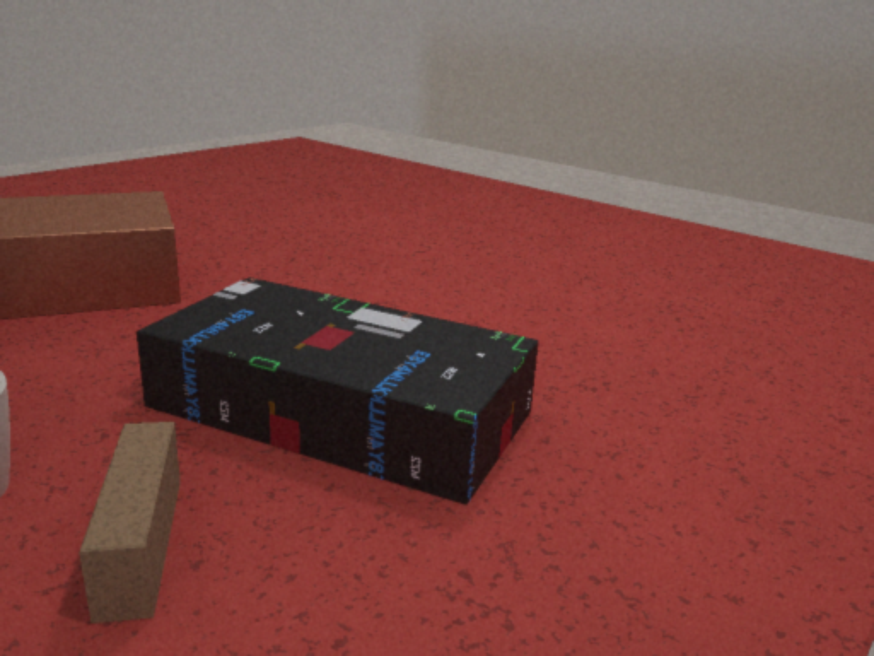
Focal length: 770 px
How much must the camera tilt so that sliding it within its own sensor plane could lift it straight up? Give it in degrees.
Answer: roughly 23 degrees
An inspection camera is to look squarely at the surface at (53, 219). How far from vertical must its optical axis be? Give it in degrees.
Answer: roughly 0 degrees
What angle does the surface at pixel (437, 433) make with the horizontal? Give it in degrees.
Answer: roughly 90 degrees
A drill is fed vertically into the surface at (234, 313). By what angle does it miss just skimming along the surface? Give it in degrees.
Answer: roughly 90 degrees
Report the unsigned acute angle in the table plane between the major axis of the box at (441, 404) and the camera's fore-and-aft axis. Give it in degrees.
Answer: roughly 67 degrees
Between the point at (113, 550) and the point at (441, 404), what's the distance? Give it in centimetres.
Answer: roughly 14cm
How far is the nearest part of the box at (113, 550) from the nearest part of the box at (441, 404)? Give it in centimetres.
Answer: roughly 5cm
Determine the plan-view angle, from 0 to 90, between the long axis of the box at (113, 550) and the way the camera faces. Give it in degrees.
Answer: roughly 12 degrees
